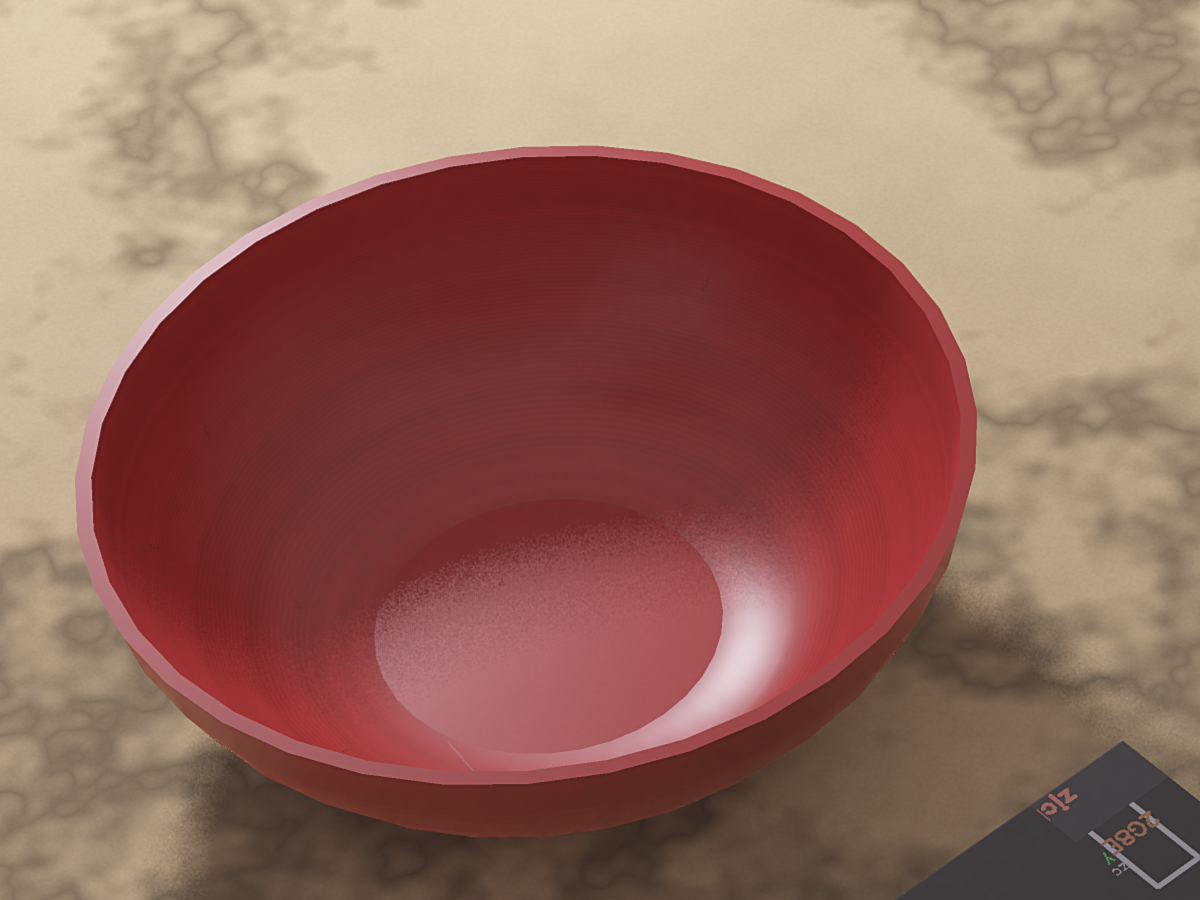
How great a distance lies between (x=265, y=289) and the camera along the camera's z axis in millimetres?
986

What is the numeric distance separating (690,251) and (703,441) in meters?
0.037

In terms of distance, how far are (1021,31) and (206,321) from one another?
0.674 ft

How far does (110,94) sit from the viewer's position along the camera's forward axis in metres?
1.095

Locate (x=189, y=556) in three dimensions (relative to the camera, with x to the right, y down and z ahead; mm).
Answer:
(-77, 20, 962)

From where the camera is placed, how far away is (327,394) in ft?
3.260

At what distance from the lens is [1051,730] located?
0.943 meters

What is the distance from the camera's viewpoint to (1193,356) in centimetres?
101.0

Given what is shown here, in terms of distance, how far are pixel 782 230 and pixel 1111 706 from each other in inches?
4.41

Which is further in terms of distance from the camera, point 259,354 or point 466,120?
point 466,120

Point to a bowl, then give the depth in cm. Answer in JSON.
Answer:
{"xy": [529, 486], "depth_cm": 99.3}

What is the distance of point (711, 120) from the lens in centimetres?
107.2

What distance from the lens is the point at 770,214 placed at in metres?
0.980

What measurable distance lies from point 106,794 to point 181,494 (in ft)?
0.193

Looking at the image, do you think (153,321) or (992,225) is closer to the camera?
(153,321)

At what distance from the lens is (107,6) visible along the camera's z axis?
3.662 feet

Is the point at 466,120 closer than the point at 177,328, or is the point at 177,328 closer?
the point at 177,328

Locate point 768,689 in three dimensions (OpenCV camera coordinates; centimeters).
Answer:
(3.1, 4.4, 94.7)
